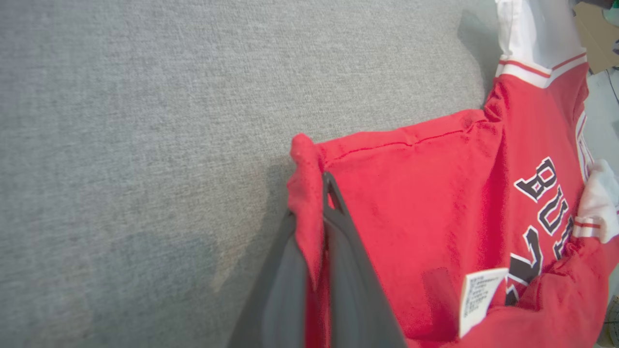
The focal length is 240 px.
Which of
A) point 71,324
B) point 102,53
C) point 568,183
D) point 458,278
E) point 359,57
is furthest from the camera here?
point 568,183

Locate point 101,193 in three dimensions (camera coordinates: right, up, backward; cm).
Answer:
(-8.0, -1.0, -8.8)

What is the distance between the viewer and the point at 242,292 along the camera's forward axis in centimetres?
9.7

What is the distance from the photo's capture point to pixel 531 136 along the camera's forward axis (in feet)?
0.676

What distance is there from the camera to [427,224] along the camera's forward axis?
138mm

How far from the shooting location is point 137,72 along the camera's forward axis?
106 millimetres

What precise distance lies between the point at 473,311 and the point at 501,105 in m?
0.168

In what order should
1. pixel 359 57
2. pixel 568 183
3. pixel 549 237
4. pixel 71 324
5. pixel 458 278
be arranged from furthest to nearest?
pixel 568 183, pixel 549 237, pixel 359 57, pixel 458 278, pixel 71 324

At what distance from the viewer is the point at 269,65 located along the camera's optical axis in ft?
0.437

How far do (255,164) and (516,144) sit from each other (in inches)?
8.38

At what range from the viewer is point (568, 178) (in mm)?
225

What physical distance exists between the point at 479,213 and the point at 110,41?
0.772 ft

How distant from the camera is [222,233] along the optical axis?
0.100m

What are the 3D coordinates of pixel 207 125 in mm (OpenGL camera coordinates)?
(-48, 19, -110)

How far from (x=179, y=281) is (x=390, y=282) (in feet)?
0.319

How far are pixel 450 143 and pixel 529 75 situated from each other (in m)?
0.146

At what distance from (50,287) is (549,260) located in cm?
31.1

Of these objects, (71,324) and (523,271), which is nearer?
(71,324)

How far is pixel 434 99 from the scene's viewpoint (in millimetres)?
179

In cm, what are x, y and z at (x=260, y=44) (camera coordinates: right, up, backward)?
(-2.8, 7.1, -13.6)

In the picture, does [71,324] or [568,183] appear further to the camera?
[568,183]

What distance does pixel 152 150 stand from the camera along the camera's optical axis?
0.325 ft

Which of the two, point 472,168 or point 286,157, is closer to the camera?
point 286,157
